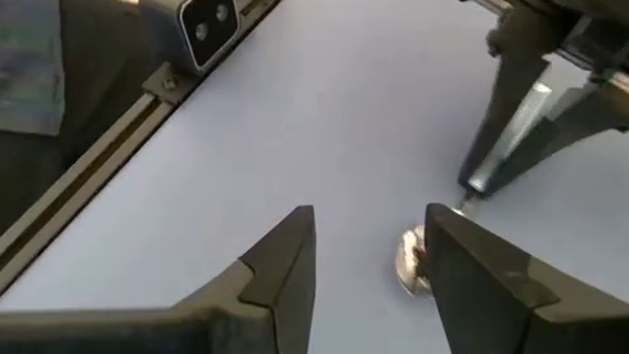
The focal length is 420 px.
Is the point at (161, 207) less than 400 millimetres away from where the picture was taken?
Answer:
yes
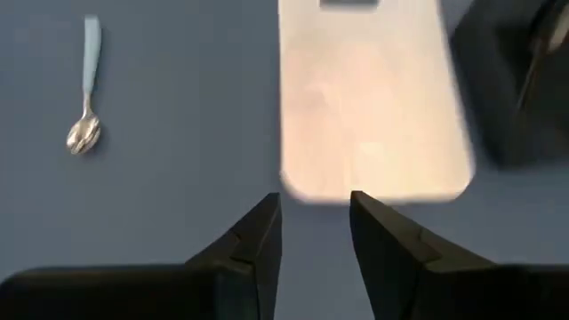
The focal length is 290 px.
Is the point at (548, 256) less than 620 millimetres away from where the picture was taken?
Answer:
yes
